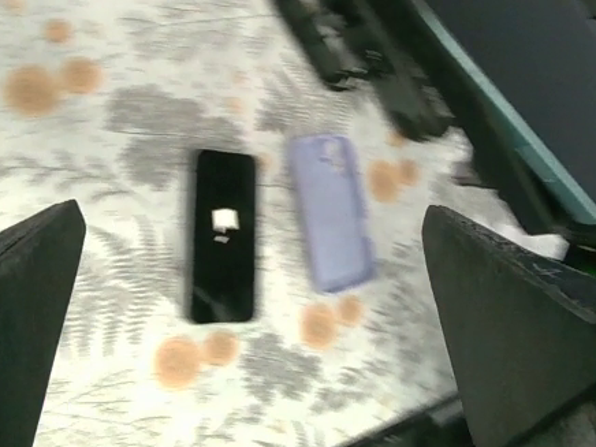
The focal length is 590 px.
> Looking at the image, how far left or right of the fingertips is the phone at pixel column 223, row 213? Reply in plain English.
Should be 2.7 centimetres left.
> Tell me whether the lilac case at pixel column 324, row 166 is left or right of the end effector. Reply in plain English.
right
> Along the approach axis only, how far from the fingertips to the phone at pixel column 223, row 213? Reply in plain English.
19.9 centimetres in the pointing direction.
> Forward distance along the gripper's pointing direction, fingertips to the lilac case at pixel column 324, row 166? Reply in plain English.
Looks like 28.0 centimetres.
